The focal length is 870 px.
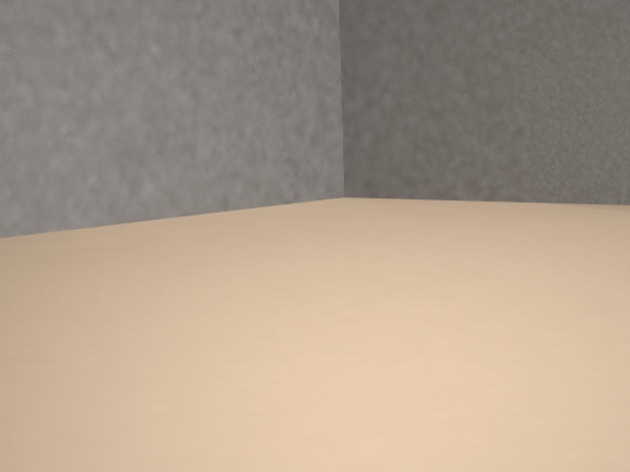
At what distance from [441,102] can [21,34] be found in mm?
2493

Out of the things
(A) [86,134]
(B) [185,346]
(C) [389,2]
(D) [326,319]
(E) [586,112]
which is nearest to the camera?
(B) [185,346]

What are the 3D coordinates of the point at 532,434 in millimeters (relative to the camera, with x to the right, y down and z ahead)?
(291, 255, 1271)

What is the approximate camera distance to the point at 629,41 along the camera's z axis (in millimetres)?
4446

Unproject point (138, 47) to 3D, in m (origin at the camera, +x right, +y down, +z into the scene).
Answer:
(-0.92, -0.95, 4.43)

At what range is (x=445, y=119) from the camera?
523 centimetres

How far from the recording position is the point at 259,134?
16.9ft

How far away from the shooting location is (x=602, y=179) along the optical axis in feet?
15.3

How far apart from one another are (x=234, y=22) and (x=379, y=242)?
2092mm

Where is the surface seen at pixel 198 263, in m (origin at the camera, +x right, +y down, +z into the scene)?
(-0.38, 0.08, 3.00)

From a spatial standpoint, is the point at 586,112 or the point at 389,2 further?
the point at 389,2

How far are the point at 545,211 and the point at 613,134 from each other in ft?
2.07

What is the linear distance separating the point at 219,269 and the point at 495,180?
2.62m

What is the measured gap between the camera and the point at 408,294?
232 cm

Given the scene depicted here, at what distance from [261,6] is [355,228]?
73.1 inches

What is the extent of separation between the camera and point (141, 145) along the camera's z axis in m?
4.50

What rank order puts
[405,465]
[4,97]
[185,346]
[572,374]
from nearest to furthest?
[405,465] → [572,374] → [185,346] → [4,97]

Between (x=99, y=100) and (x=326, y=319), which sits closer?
(x=326, y=319)

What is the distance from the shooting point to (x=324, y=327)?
1.97 m

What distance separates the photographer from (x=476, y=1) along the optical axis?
16.4 feet

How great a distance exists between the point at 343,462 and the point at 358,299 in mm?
1083

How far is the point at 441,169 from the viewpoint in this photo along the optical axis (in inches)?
208

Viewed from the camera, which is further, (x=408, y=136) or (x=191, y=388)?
(x=408, y=136)
